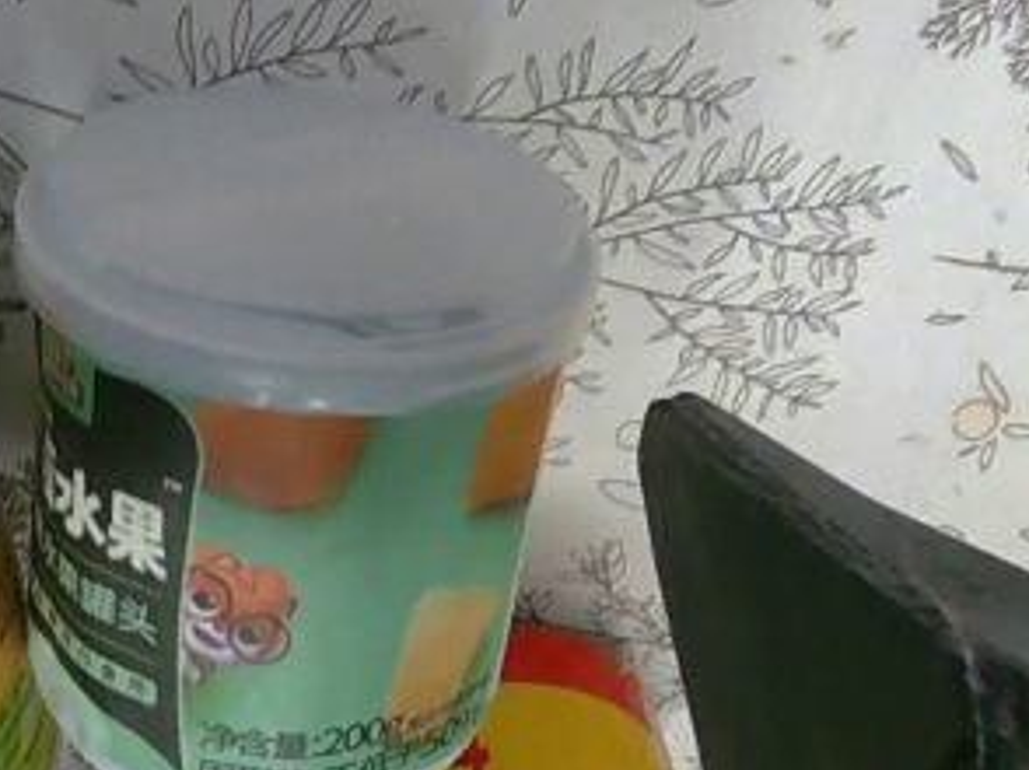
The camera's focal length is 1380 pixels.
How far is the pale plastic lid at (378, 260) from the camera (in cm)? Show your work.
Physical size ≈ 6.4 cm
Endpoints: (20, 215), (593, 287)
Apparent size = √((593 − 20)² + (287 − 215)²) = 578 px
Depth = focal length × physical size ÷ apparent size = 1380 × 6.4 ÷ 578 = 15.3 cm
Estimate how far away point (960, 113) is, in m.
0.20
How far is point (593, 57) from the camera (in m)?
0.19
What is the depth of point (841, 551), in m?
0.09
